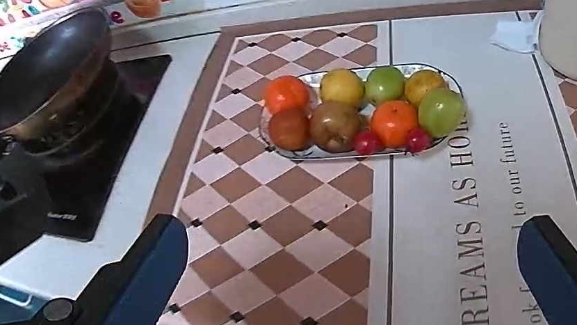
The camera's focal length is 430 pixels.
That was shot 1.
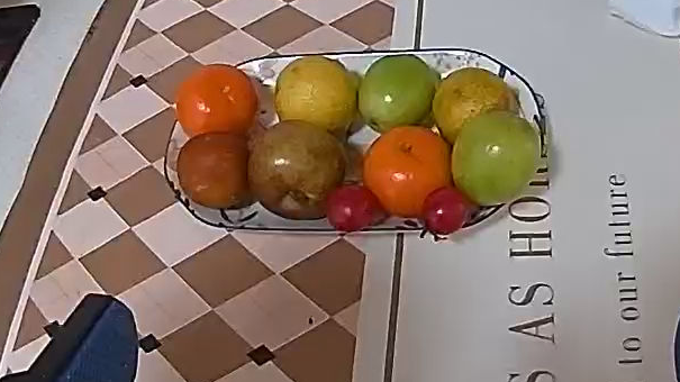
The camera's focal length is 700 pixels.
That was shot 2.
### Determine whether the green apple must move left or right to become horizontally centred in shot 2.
Left

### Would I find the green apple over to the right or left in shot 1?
Right

